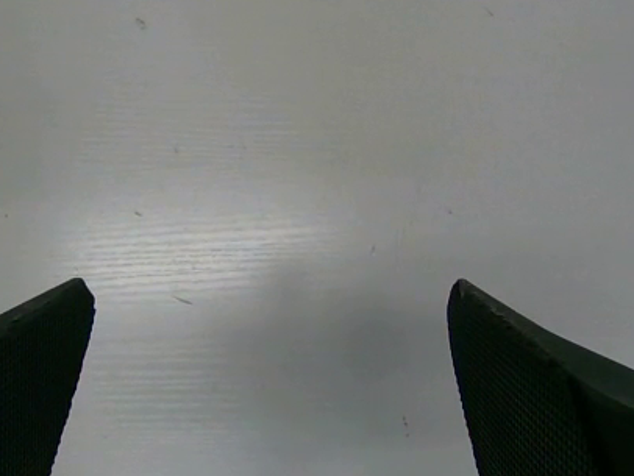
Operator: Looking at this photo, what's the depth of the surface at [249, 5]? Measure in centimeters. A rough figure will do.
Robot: About 37cm.
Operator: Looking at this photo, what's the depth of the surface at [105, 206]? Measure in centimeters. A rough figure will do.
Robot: About 36cm.
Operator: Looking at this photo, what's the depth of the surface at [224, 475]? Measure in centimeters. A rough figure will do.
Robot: About 35cm.
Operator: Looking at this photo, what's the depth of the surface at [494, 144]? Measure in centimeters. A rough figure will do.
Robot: About 37cm.
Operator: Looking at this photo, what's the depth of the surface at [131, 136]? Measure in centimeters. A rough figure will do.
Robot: About 36cm.
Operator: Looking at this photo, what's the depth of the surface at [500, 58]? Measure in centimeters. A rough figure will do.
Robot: About 38cm.
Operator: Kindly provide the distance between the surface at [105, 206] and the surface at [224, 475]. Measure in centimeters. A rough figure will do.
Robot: About 17cm.
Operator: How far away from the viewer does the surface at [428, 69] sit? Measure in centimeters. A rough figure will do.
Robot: About 37cm.
